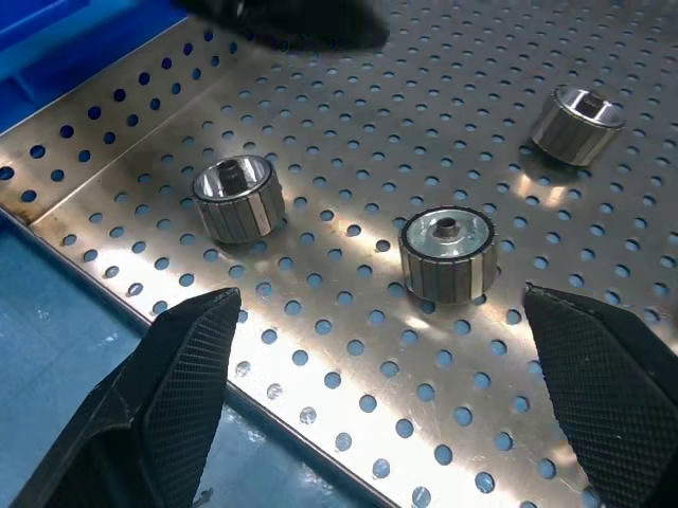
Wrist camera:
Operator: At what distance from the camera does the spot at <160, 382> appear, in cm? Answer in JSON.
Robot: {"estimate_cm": 6.4}
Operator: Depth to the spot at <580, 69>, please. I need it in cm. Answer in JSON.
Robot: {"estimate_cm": 27.1}
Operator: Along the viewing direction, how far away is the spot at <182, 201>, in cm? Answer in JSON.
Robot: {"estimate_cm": 21.4}
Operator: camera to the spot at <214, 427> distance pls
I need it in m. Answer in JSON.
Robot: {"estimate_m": 0.086}
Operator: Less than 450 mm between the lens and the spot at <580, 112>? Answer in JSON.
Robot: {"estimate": true}
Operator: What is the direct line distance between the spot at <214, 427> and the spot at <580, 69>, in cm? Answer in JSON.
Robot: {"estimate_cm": 30.4}
